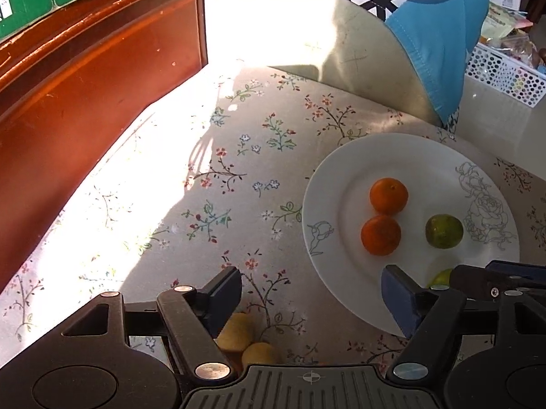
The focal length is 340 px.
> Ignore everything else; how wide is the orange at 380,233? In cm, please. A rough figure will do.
about 3 centimetres
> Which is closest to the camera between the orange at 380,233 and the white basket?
the orange
